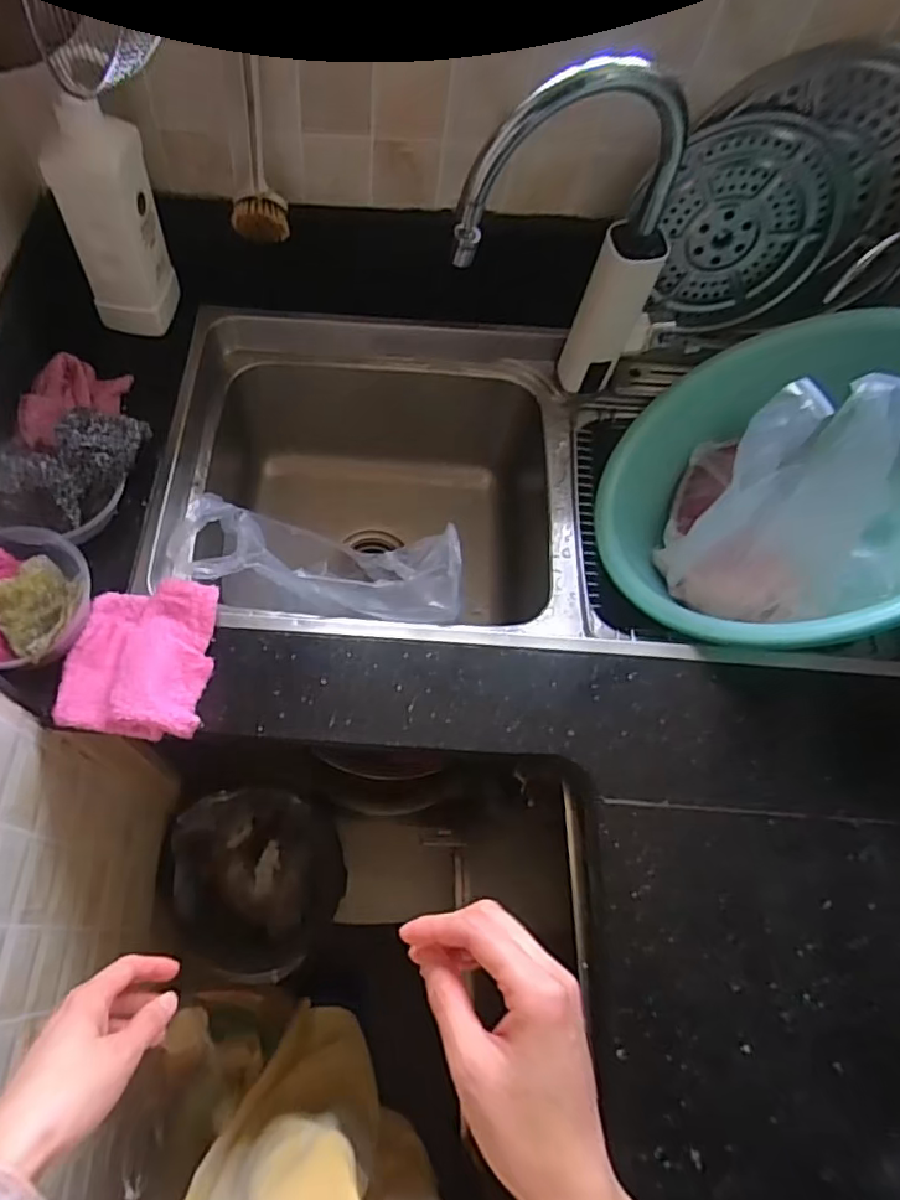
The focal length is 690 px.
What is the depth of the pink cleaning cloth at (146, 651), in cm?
63.0
